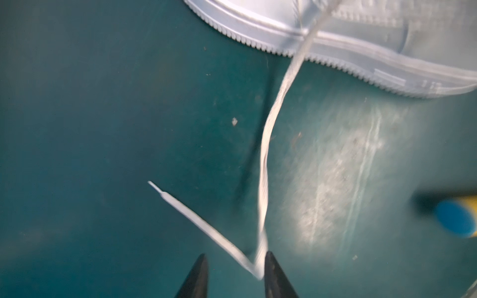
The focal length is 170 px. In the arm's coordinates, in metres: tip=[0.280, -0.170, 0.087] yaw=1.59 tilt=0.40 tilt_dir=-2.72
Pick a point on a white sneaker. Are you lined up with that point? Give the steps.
White sneaker: pixel (405, 45)
Spot straight below the gripper: (245, 209)
Error right in the image ~ 0.098 m
Error up in the image ~ 0.115 m
Image right, in the arm's axes = (cos(yaw), sin(yaw)) = (cos(1.59), sin(1.59)) = (-0.019, 1.000)
Image up, in the arm's axes = (-sin(yaw), cos(yaw)) = (-1.000, -0.019)
Move = error right * image right + error up * image up = 0.098 * (-0.019, 1.000) + 0.115 * (-1.000, -0.019) = (-0.117, 0.096) m
Goal = tip + move = (0.280, -0.170) + (-0.117, 0.096) = (0.163, -0.074) m
Distance to move = sqrt((-0.117)**2 + 0.096**2) = 0.151 m
Lined up (within 0.02 m)? 0.151 >= 0.02, so no
